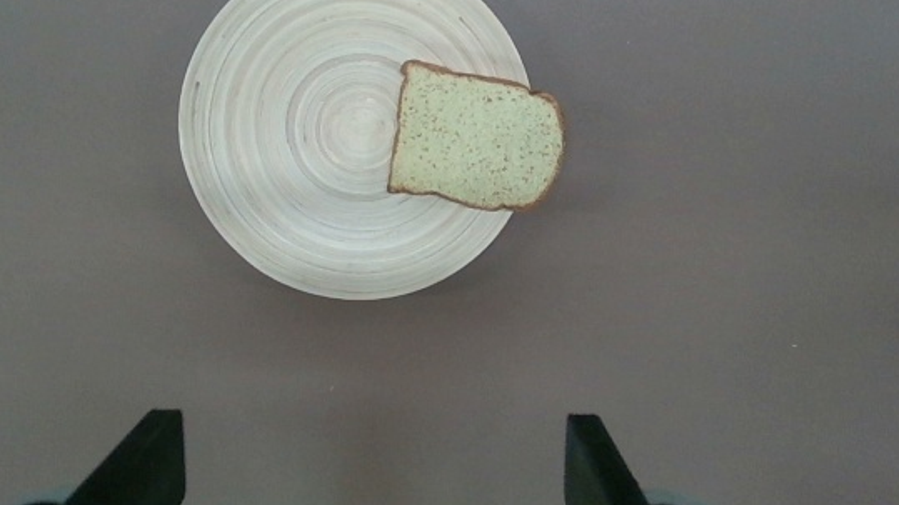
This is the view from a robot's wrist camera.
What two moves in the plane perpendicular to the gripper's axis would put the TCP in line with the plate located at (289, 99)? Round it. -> 10 cm to the left, then 10 cm up
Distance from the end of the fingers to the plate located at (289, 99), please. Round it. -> 44 cm
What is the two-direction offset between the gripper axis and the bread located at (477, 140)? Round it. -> 6 cm to the right, then 6 cm up
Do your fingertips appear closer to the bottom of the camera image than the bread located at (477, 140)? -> yes
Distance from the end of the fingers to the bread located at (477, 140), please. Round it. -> 39 cm
